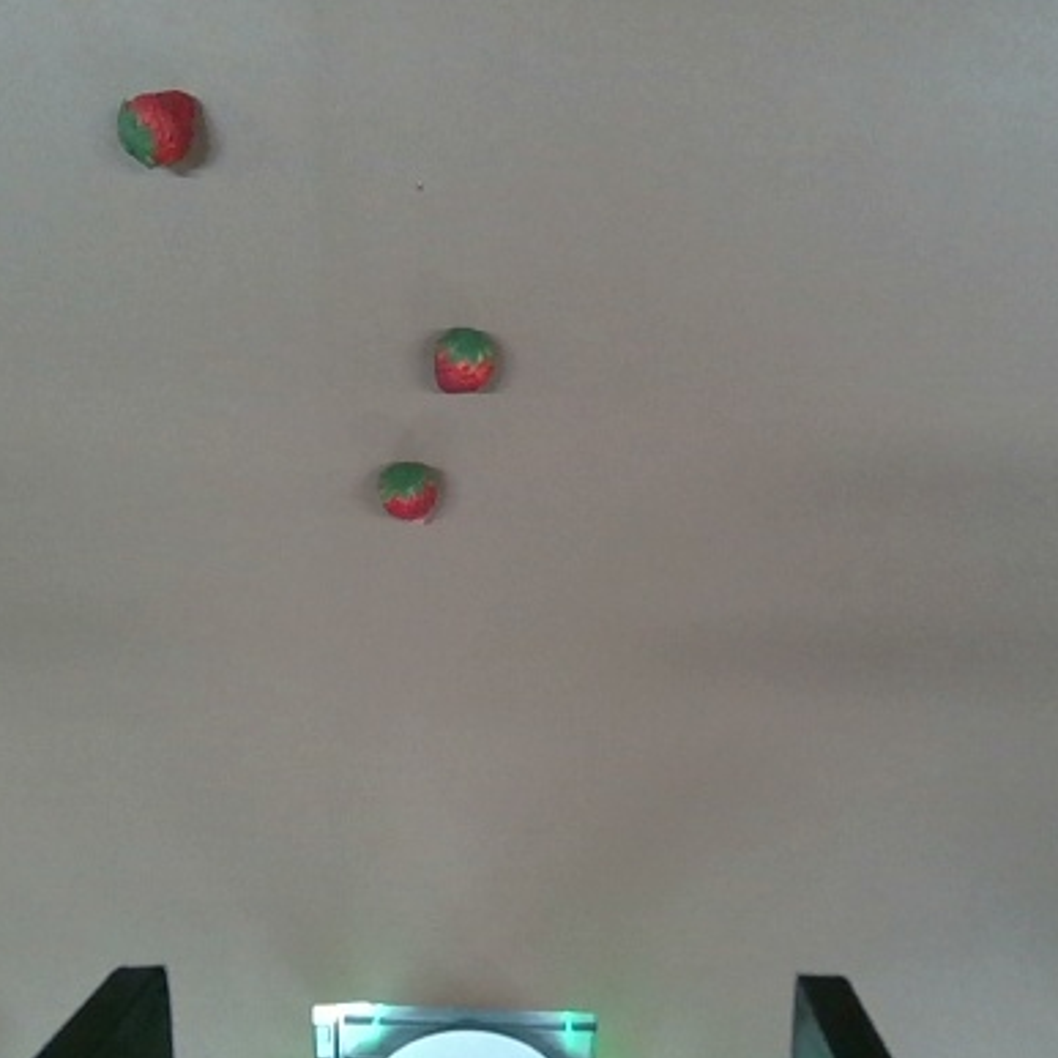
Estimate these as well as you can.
Please report the distance between the lens and the small red strawberry seen at x=157, y=124. 492 mm
I'm wondering whether the small red strawberry seen at x=157, y=124 is less wide than 16 mm. True or false? false
